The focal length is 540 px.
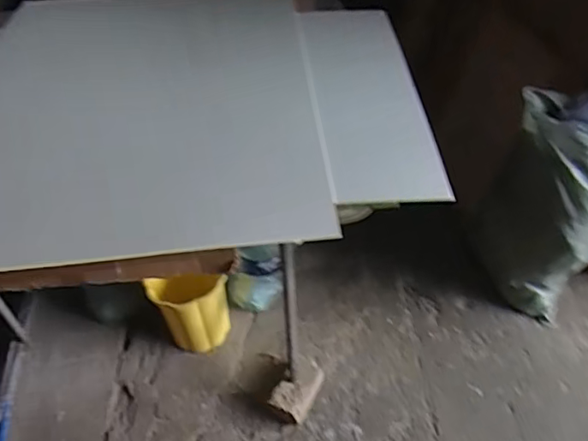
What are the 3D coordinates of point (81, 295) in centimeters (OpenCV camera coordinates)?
(-64.1, 22.8, 165.3)

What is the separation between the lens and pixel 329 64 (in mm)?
1124

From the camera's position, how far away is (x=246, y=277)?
5.078 ft

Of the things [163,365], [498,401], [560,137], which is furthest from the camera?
[163,365]

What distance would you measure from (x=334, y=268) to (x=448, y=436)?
2.413ft

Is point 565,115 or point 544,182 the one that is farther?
point 544,182

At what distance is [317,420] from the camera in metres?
1.386

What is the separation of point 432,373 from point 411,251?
0.489m

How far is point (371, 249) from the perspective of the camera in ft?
6.202

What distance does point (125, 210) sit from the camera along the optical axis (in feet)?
4.242

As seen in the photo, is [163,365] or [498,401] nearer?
[498,401]

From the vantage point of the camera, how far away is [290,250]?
1.404 metres

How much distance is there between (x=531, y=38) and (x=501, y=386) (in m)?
1.263

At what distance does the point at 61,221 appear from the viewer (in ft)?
4.240

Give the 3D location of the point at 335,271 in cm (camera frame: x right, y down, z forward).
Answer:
(15.1, 18.1, 192.5)

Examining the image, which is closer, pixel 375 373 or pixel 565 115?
pixel 565 115

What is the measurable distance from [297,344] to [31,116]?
868mm

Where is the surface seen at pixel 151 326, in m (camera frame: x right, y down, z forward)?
(-0.418, 0.313, 1.606)

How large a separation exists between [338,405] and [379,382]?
0.436 feet

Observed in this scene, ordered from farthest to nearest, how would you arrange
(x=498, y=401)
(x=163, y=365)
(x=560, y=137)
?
(x=163, y=365) > (x=498, y=401) > (x=560, y=137)

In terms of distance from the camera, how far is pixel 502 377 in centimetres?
144.8

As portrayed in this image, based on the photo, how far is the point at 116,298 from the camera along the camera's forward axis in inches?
63.51

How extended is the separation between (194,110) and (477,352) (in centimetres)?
101.3
